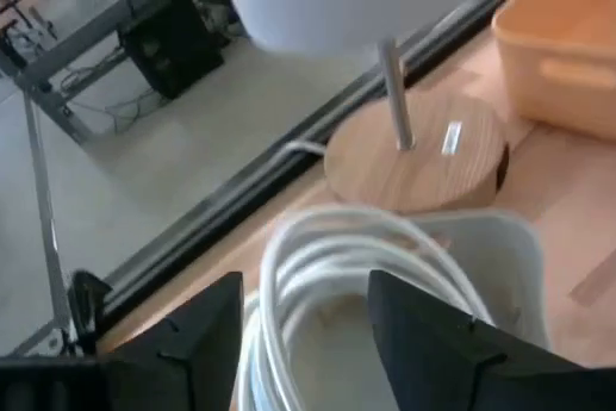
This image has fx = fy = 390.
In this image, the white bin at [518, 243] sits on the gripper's right.
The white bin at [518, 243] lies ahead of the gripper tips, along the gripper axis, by 8.6 centimetres.
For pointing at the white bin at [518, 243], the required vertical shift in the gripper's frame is down.
